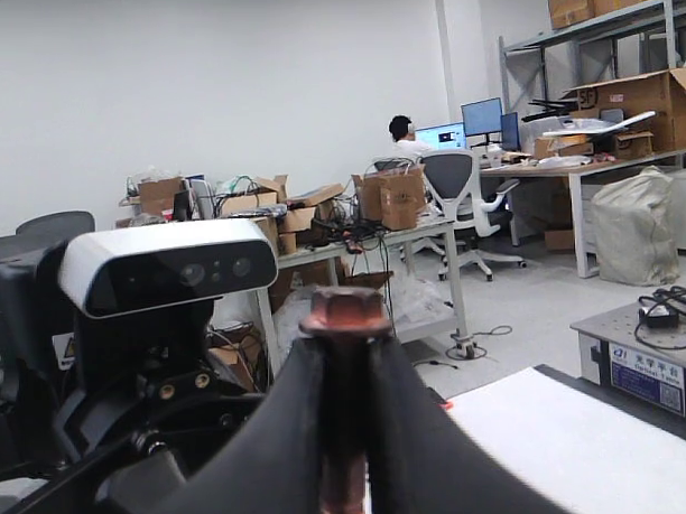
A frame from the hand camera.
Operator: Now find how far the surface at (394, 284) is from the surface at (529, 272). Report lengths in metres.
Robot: 1.32 metres.
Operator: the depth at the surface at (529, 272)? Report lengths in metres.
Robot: 3.71 metres.
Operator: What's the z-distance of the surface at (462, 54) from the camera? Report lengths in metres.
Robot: 4.84 metres.
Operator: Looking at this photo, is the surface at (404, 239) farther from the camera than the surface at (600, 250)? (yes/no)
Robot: No.
